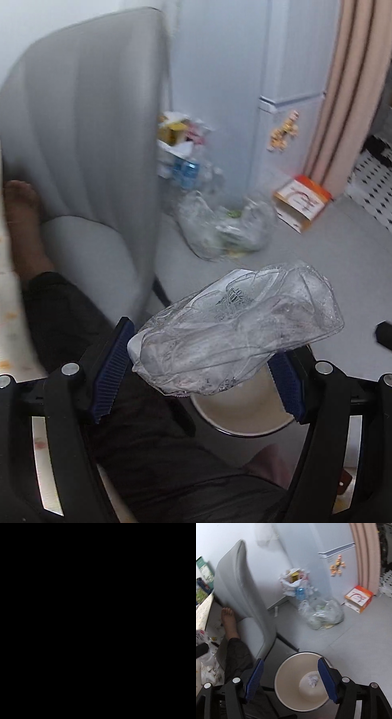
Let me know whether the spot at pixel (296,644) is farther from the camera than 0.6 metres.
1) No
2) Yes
2

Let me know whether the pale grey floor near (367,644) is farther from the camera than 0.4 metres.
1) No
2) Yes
2

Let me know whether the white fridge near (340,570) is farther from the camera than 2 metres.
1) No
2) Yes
1

